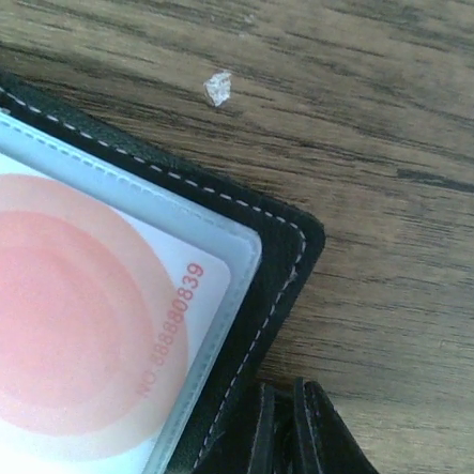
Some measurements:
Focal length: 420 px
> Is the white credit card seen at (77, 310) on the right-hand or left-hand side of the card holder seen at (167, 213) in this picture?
left
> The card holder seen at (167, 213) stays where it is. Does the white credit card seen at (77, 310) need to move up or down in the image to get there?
up
